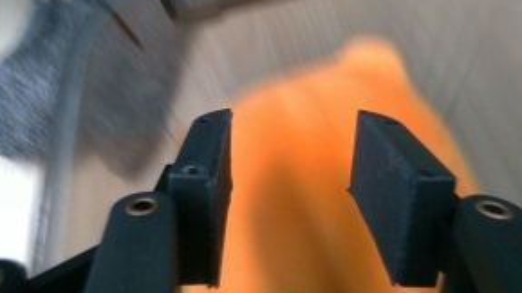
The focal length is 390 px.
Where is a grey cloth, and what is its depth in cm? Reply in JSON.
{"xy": [13, 111], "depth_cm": 26.4}
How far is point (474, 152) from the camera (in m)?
0.22
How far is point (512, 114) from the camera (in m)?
0.22
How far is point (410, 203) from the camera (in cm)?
7.2
